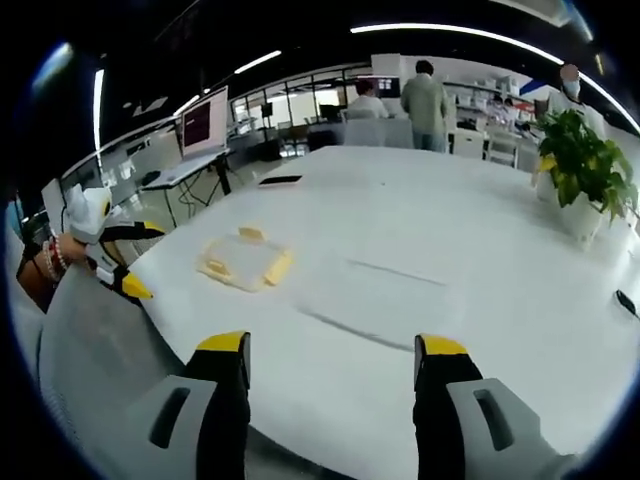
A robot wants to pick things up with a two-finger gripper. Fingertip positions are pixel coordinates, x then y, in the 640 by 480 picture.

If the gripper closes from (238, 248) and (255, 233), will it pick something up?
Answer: Yes

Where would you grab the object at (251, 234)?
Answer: [[249, 250], [268, 233]]

